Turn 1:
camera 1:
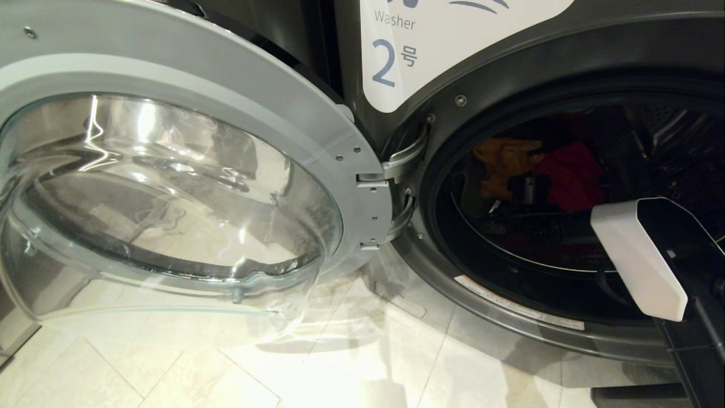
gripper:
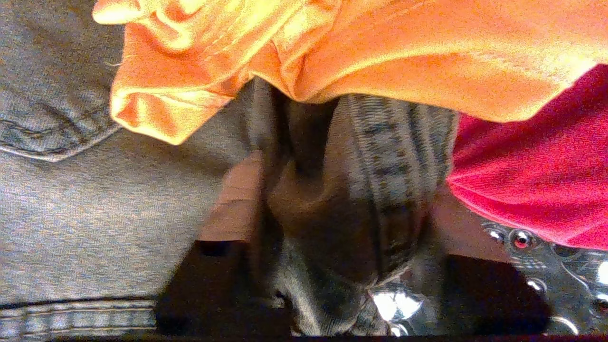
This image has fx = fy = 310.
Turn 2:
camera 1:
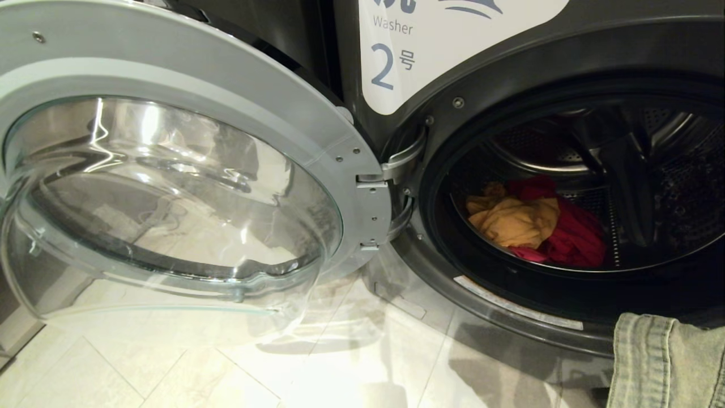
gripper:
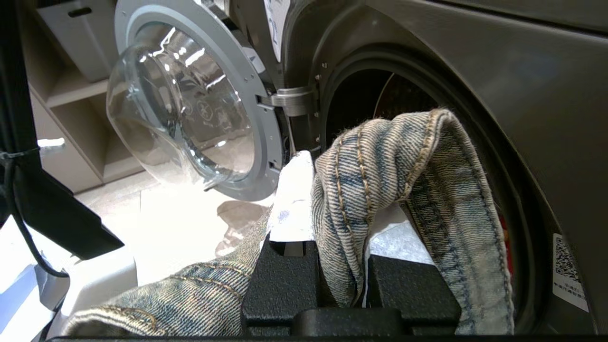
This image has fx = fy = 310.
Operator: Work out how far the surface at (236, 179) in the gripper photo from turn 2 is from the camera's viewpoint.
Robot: Maybe 30.2 inches.
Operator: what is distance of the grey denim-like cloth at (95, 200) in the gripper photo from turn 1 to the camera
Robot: Around 5.6 inches.
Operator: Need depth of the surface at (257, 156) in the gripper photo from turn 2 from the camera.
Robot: 26.2 inches, roughly.
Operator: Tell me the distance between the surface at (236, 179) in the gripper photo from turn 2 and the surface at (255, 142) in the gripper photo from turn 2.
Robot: 6.4 inches or so.
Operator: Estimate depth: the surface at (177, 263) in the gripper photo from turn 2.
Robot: It's about 45.5 inches away.
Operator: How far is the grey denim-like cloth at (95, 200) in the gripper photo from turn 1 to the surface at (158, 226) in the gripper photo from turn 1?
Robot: Around 1.2 inches, point to point.
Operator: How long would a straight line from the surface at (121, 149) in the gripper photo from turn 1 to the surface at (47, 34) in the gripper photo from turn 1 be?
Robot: Close to 2.2 inches.
